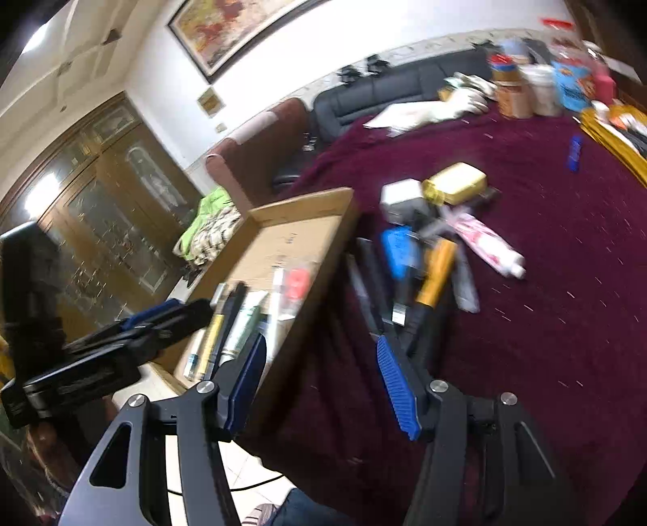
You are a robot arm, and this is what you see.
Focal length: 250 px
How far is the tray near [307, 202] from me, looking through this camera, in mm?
That's 351 mm.

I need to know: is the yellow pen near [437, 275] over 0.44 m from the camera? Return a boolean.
False

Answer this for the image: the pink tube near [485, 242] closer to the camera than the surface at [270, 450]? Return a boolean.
False

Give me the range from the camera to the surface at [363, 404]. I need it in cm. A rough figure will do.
16 cm from the camera.

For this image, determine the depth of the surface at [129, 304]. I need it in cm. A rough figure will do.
About 224 cm.

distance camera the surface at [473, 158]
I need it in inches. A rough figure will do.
I'd estimate 12 in.

